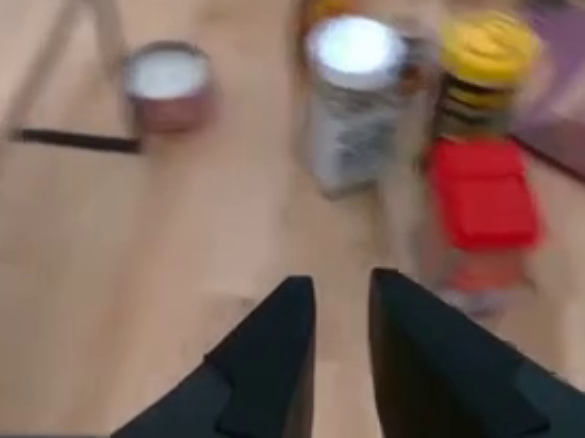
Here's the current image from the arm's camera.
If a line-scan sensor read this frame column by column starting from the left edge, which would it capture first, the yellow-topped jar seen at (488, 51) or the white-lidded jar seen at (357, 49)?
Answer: The white-lidded jar.
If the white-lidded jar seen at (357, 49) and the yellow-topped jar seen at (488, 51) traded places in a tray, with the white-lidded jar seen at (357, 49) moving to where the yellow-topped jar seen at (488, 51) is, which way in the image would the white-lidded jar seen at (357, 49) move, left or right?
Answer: Right.
